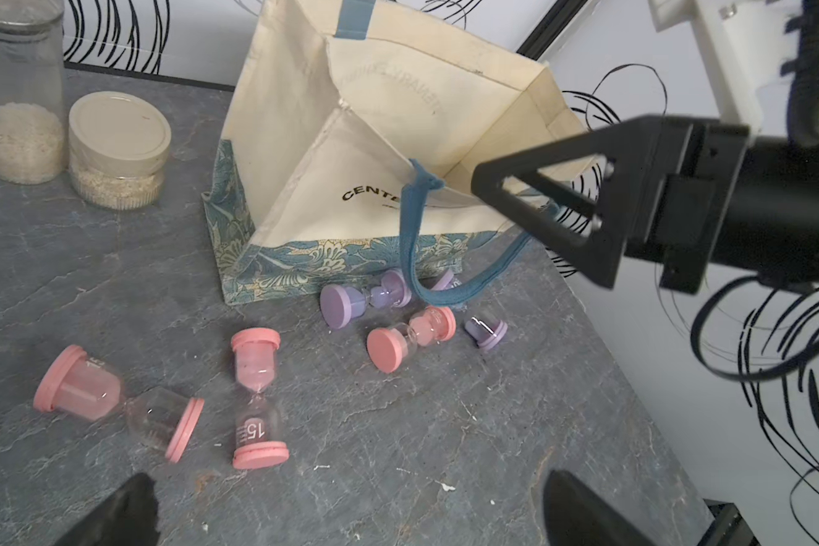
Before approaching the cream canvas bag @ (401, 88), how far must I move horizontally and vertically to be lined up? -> 5.8 cm to the right / 3.2 cm up
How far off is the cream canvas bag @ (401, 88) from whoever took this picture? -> 44.8 cm
